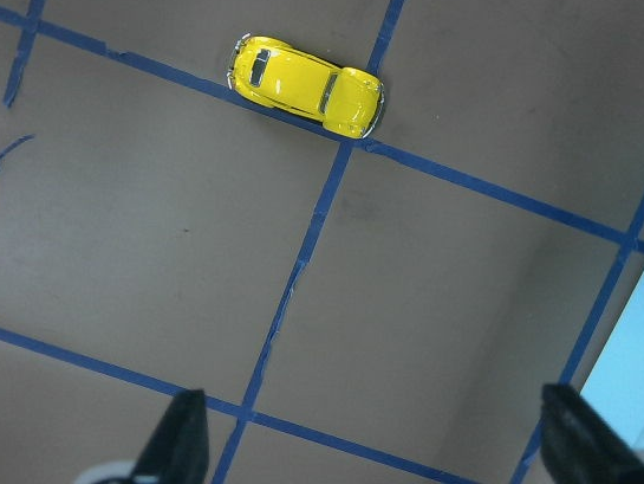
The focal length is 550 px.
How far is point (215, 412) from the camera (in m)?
0.45
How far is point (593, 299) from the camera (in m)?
0.44
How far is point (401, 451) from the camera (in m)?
0.46
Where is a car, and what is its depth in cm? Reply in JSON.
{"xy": [273, 75], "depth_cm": 37.4}
